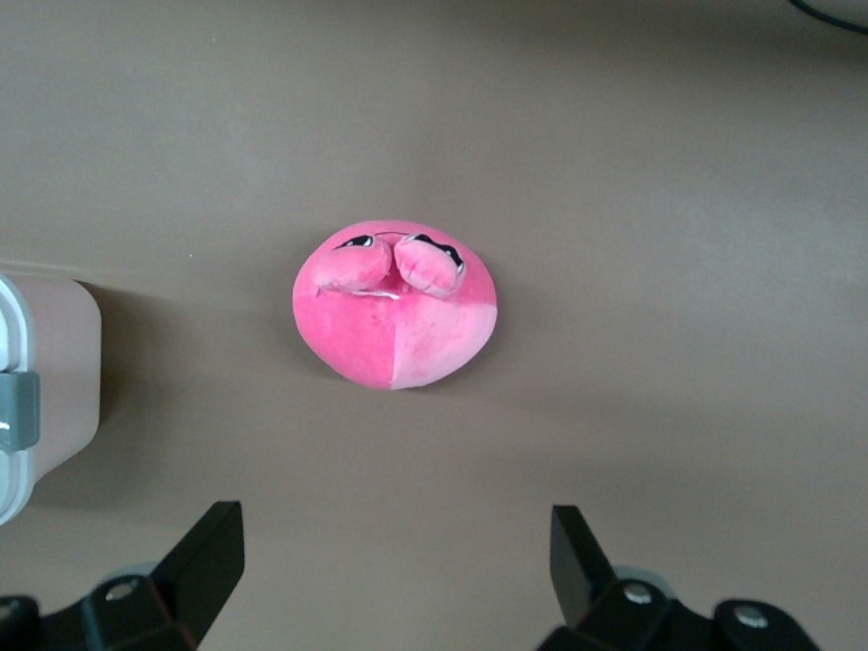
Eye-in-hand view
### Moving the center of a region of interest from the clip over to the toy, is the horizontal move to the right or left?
right

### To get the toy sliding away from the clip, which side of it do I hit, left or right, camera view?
left

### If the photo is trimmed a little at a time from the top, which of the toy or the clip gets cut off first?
the toy

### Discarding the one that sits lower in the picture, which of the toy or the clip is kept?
the toy

